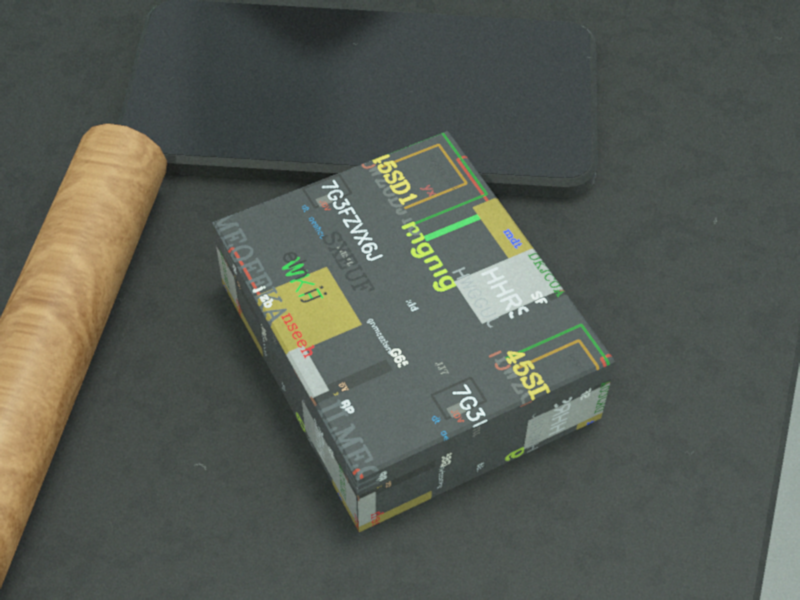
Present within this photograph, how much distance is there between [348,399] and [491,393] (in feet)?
0.111

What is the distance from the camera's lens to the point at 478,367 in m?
0.321

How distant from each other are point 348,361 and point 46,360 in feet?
0.245

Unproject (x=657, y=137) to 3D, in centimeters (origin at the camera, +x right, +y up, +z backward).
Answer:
(7.8, 4.9, -40.3)

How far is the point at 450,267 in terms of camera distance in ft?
1.110

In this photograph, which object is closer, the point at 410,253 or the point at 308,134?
the point at 410,253

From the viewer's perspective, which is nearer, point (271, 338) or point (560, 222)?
point (271, 338)

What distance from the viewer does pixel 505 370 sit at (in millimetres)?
321

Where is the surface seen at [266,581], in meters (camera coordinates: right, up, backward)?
(-0.032, -0.067, -0.320)

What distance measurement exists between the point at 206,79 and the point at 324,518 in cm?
14.8

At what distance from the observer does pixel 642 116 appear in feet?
1.338

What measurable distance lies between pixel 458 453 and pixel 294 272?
62mm

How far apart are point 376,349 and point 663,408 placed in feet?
0.262

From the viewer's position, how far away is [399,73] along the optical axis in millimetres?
406

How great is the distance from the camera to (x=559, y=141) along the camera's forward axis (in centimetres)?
39.1

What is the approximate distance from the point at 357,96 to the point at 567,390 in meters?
0.126

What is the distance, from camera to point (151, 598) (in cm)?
31.7

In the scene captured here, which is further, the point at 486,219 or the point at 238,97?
the point at 238,97

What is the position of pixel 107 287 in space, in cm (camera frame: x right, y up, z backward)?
(-7.6, 0.3, -34.9)

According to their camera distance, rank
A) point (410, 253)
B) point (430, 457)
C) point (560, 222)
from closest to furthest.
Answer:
point (430, 457) < point (410, 253) < point (560, 222)

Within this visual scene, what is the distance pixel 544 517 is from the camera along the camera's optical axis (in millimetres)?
330

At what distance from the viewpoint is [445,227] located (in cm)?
34.6

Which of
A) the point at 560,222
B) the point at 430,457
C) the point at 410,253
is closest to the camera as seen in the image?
the point at 430,457
